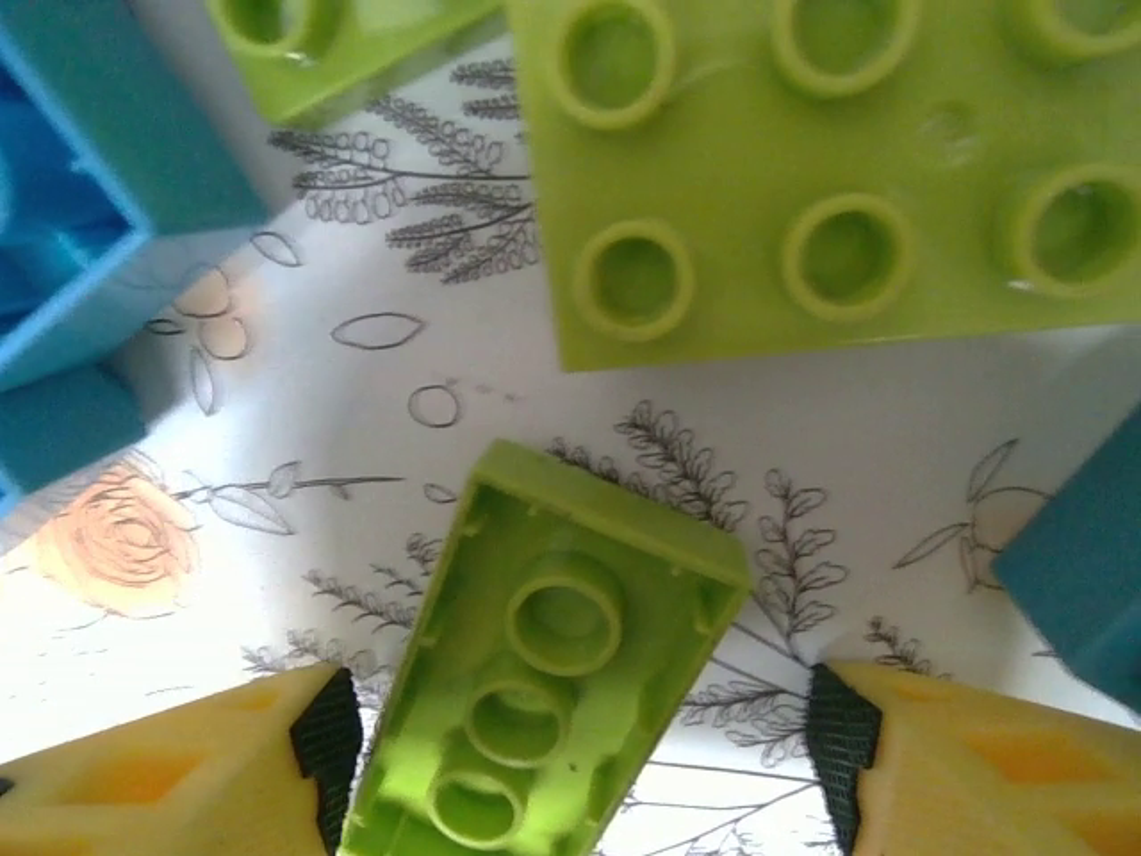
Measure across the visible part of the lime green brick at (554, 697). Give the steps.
True size ≈ 3.1 cm
Opposite edges: (410, 639), (656, 738)
Size in the image = sqrt((656 - 410)^2 + (738 - 639)^2) = 265 px
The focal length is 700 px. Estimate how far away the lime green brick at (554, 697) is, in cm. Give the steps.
Depth = focal length * true size / size in the image = 700 * 3.1 / 265 = 8.2 cm
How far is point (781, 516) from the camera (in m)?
0.083
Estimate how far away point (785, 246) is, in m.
0.052
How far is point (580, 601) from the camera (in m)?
0.081
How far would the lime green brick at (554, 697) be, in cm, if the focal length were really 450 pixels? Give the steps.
Depth = focal length * true size / size in the image = 450 * 3.1 / 265 = 5.3 cm
